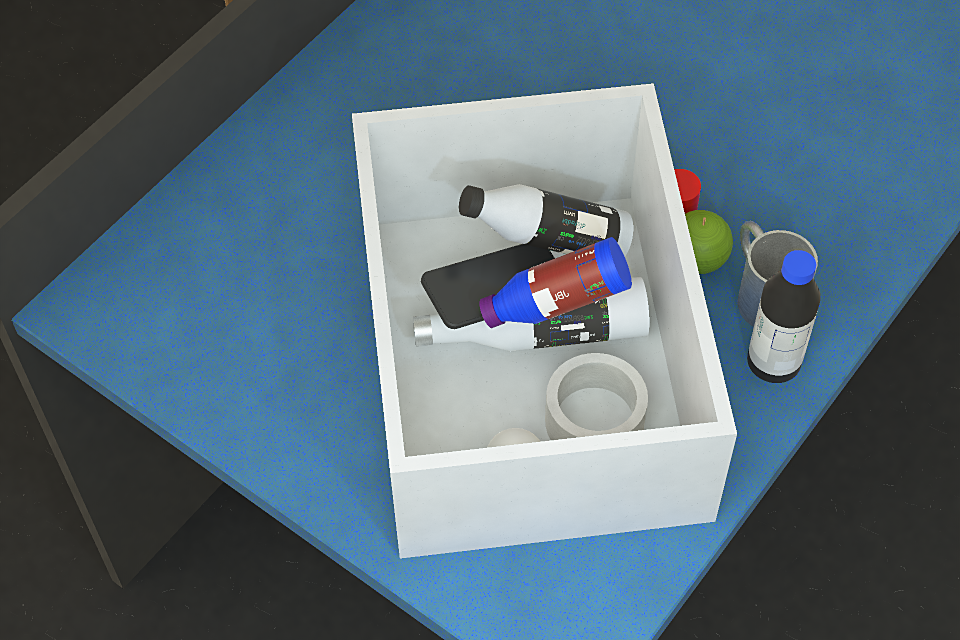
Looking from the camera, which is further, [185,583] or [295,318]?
[185,583]

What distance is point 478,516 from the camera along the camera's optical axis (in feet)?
4.96

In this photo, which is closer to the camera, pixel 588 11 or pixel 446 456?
pixel 446 456

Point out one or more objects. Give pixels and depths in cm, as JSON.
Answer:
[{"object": "bottle", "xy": [560, 285], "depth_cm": 154.2}]

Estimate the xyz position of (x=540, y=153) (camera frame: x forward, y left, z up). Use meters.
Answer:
(1.705, -0.062, 0.170)

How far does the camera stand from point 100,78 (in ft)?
9.03

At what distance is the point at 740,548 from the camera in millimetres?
2283

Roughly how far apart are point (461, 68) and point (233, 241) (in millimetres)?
339

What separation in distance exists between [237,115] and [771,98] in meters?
0.59

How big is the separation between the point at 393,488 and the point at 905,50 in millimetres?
853

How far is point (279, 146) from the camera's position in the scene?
6.019ft

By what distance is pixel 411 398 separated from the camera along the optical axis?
165.5 cm

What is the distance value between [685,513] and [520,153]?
406 mm

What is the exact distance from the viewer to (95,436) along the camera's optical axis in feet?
6.50

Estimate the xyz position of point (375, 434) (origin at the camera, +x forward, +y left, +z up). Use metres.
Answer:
(1.637, 0.102, -0.112)

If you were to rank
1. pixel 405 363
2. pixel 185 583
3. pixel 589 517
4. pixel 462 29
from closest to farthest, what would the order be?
pixel 589 517 → pixel 405 363 → pixel 462 29 → pixel 185 583

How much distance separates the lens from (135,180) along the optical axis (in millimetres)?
1769

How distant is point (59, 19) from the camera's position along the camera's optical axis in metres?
2.83
